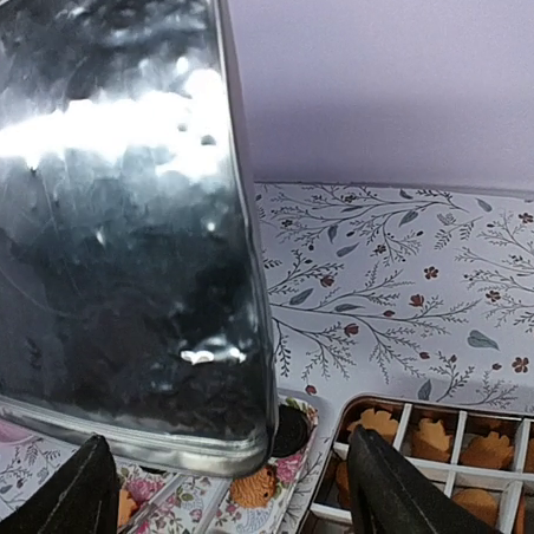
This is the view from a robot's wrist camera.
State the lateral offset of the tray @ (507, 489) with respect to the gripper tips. right by 0.189 m
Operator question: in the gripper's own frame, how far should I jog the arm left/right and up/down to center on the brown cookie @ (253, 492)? right by 0.021 m, then down by 0.219 m
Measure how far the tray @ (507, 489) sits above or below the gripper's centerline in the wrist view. down by 0.144 m
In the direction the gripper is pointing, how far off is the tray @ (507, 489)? 0.042 m
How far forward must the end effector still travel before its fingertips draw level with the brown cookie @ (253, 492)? 0.115 m
